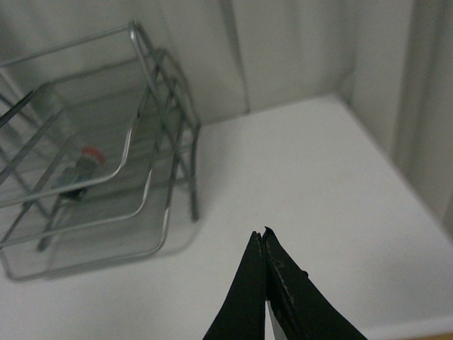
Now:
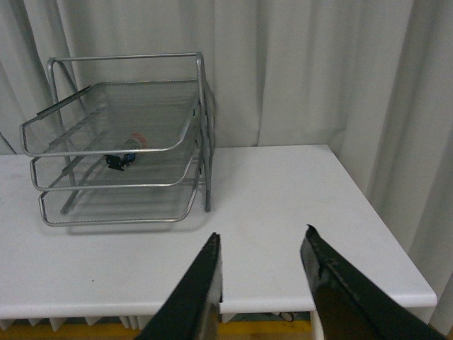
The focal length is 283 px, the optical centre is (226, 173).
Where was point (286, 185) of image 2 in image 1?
[287, 164]
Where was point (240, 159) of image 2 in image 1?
[230, 135]
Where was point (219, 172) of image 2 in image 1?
[206, 160]
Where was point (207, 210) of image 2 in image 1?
[195, 218]
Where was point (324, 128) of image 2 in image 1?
[327, 75]
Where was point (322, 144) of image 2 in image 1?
[328, 93]
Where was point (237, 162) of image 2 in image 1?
[227, 141]
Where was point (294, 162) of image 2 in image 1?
[294, 128]
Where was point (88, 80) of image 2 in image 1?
[30, 83]
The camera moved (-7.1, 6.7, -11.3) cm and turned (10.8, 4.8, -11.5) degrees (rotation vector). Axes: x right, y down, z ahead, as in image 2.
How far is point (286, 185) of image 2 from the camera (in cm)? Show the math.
In image 1: (287, 164)
Lens distortion: small
Corrected for the turn = (287, 164) rotated by (-10.8, -4.8, 11.5) degrees = (259, 227)
Disparity in y = 227 - 185 = 42 px
Pixels from centre = 227 - 173 = 54 px
Depth = (focal length * move down - pixels from centre * move ahead) / disparity = (283 * 6.7 - 54 * (-11.3)) / 42 = (1896.1 - (-610.2)) / 42 = 2506.3 / 42 = 59.7 cm
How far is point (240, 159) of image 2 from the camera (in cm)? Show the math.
In image 1: (230, 135)
Lens distortion: small
Corrected for the turn = (230, 135) rotated by (-10.8, -4.8, 11.5) degrees = (209, 187)
Disparity in x = 209 - 240 = -31 px
Pixels from centre = 209 - 226 = -17 px
Depth = (focal length * move right - pixels from centre * move ahead) / disparity = (283 * (-7.1) - (-17) * (-11.3)) / (-31) = (-2009.3 - 192.1) / (-31) = -2201.4 / (-31) = 71.0 cm
